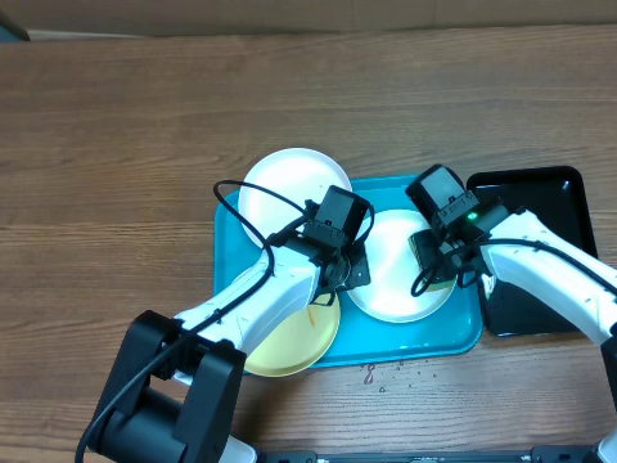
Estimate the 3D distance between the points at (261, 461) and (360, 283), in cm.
25.8
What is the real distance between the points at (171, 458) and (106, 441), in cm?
5.5
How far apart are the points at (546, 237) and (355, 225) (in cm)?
25.3
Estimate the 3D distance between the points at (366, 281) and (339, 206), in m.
0.152
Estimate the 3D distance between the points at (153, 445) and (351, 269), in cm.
41.2
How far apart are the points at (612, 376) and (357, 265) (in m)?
0.417
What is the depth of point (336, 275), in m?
0.669
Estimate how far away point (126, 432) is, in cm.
44.8
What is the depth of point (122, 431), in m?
0.448
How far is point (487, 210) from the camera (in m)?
0.623
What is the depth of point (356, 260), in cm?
81.9
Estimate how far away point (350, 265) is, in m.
0.814
